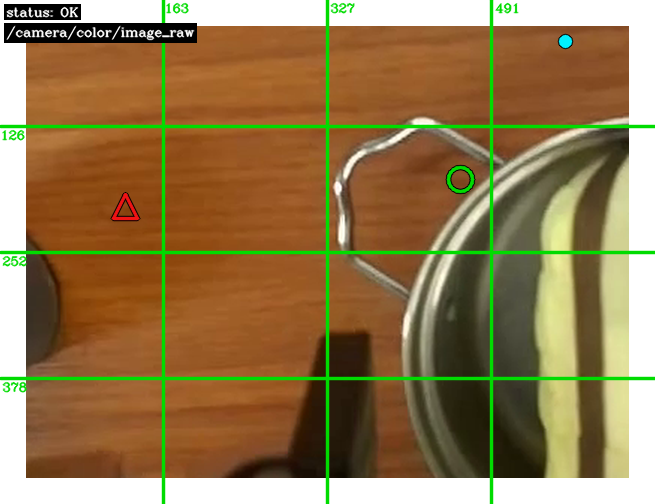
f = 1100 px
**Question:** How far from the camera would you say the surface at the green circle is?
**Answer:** 9.4 inches.

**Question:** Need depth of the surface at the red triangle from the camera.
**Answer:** 10.7 inches.

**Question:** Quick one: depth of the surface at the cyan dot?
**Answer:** 8.7 inches.

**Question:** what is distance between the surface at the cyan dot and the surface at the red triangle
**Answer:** 4.5 inches.

